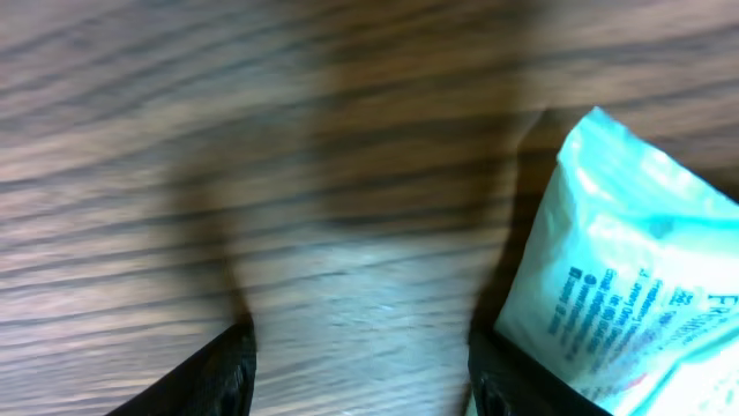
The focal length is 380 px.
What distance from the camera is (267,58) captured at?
0.063 meters

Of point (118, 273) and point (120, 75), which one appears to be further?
point (118, 273)

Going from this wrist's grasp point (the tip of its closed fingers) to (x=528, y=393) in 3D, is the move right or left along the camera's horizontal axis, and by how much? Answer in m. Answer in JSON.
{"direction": "right", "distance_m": 0.028}

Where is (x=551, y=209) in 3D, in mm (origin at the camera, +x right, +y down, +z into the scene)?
(37, 1, 75)

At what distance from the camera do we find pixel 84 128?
6.8cm

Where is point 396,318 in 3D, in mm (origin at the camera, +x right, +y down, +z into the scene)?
(8, 28, 93)

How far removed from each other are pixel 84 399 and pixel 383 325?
91 mm

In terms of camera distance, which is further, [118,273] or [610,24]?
[118,273]

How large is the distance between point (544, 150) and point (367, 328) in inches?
2.29

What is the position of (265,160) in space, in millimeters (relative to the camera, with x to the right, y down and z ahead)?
(-19, -9, 72)

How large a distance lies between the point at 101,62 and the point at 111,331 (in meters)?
0.067

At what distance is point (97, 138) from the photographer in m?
0.069

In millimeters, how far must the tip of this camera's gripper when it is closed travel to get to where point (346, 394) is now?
24

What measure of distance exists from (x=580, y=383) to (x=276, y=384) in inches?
3.06

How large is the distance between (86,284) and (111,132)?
4.1cm

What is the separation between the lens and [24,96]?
6.5 centimetres

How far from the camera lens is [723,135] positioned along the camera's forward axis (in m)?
0.071

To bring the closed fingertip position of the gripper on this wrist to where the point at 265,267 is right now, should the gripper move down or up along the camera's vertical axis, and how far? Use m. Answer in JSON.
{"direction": "up", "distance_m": 0.021}

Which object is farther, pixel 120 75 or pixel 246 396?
pixel 246 396

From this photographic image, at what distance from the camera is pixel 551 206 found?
74 millimetres

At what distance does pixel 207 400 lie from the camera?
0.222ft

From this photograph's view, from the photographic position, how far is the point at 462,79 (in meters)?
0.065

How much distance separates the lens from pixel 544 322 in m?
0.083

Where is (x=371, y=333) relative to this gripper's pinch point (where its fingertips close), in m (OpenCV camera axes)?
(0.002, -0.002, 0.001)

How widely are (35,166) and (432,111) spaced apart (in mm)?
77
